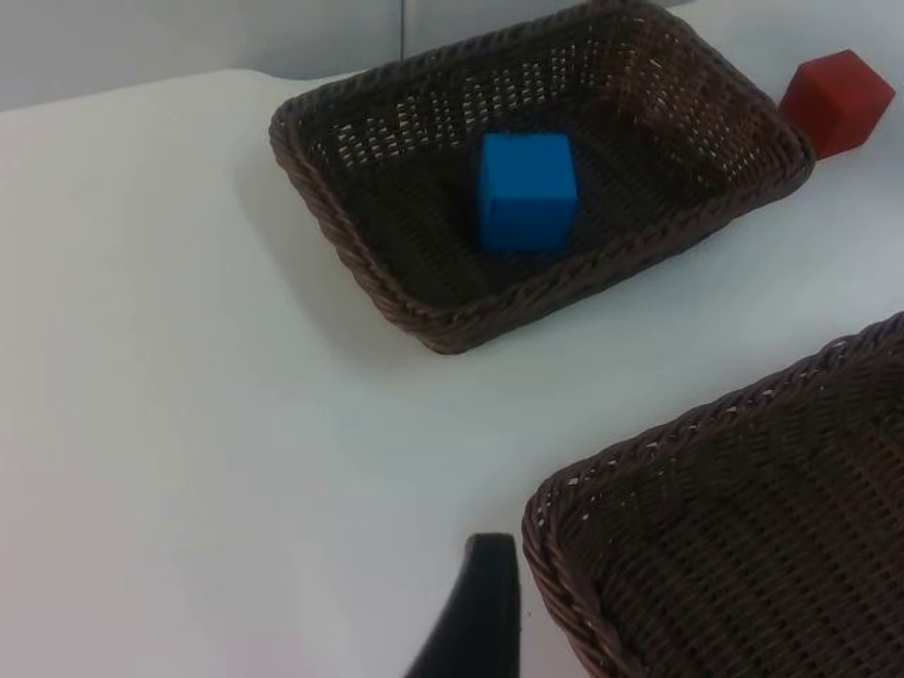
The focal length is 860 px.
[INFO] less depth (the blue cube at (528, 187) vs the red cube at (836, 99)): the blue cube
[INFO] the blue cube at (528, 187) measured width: 5.6 centimetres
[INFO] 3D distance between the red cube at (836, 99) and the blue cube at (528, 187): 25.0 centimetres
